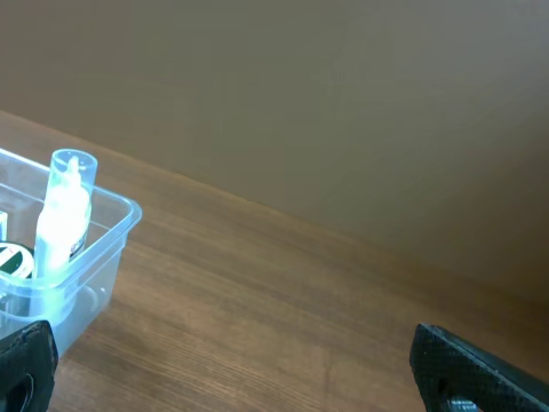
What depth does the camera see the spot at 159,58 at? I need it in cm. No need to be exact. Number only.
56
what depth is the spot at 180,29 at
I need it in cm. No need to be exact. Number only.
54
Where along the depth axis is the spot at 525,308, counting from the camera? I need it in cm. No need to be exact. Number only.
63
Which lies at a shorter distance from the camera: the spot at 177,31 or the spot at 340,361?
spot at 340,361
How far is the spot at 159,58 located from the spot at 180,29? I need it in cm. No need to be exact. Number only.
6
